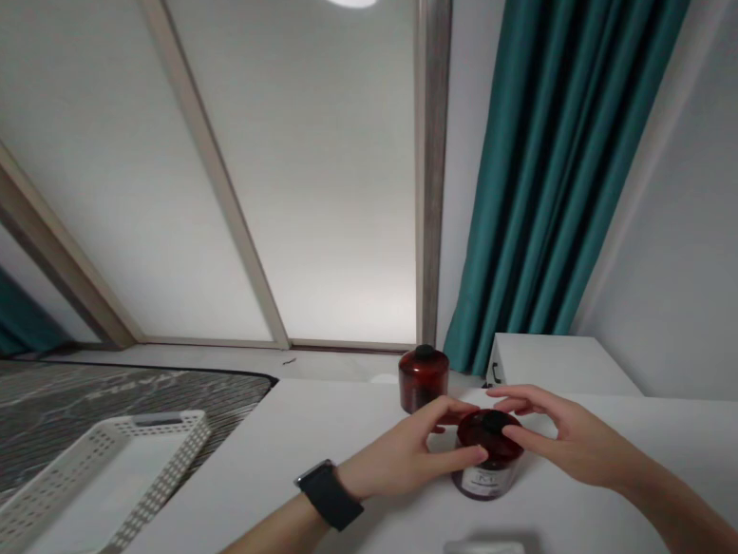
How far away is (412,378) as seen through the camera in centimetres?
40.5

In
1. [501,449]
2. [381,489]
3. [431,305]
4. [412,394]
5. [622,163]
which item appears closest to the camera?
[381,489]

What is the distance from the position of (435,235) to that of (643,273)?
0.79 metres

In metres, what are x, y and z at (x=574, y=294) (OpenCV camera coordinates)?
(0.764, 0.078, 0.976)

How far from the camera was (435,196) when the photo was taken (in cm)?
106.2

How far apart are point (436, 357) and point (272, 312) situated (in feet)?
5.00

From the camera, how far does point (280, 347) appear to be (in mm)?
2026

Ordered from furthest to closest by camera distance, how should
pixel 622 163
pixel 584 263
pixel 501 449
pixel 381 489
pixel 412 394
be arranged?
pixel 584 263 > pixel 622 163 > pixel 412 394 > pixel 501 449 > pixel 381 489

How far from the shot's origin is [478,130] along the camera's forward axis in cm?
94.6

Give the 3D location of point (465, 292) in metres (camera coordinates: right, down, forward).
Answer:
(0.371, 0.079, 1.115)

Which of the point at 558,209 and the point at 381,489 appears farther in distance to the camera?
the point at 558,209

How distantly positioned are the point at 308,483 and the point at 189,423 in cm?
56.8

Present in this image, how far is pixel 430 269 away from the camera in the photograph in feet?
4.11

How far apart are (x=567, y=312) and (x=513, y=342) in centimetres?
27.4

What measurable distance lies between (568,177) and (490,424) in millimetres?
930

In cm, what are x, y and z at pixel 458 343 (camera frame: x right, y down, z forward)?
(39.3, 39.6, 126.7)

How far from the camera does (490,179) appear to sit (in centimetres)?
87.8

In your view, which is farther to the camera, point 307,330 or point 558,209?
point 307,330

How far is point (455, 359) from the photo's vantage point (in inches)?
53.16

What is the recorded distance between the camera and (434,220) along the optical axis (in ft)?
3.68

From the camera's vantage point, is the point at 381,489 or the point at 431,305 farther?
the point at 431,305

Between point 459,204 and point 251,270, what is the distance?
1100mm

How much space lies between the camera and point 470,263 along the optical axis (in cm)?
105.3
